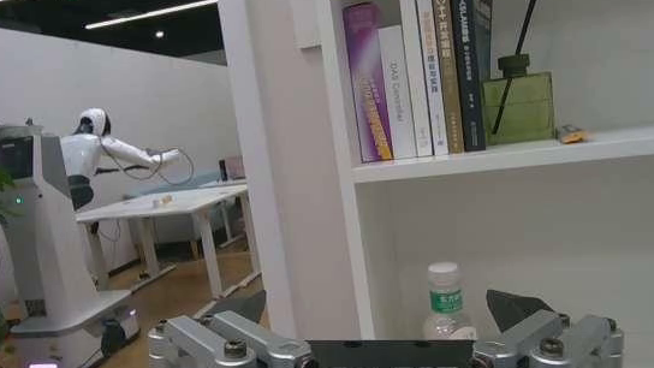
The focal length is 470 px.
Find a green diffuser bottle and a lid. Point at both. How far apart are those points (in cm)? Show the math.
Green diffuser bottle: pixel (525, 112), depth ≈ 63.7 cm
Lid: pixel (443, 273), depth ≈ 60.2 cm
Gap across the image ≈ 24.3 cm
Depth gap = 63.7 - 60.2 = 3.5 cm
Straight-line distance = sqrt(gap across the image^2 + depth gap^2) = sqrt(24.3^2 + 3.5^2) = 24.6 cm
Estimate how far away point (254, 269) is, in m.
3.99
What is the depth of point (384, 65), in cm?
61.2
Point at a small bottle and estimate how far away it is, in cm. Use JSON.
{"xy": [445, 322], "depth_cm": 60.9}
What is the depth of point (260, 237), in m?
0.89
